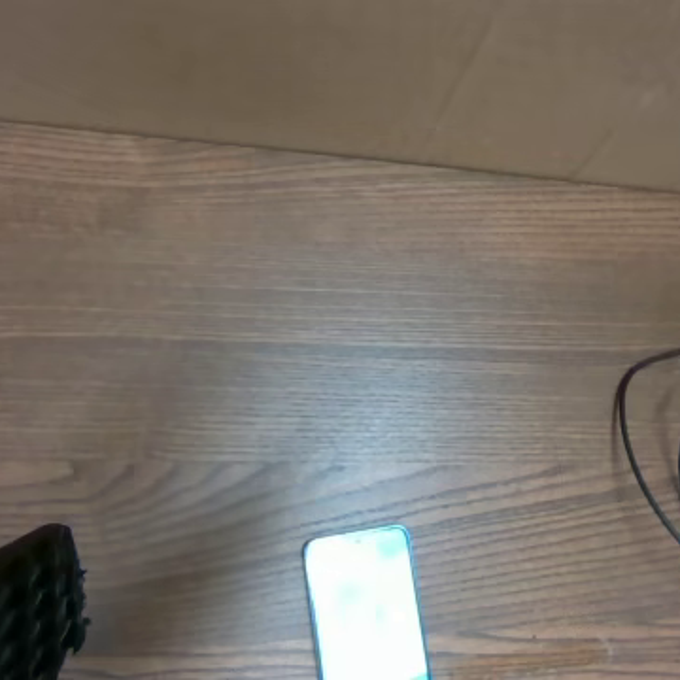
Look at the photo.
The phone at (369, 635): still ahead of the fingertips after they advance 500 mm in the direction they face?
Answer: no
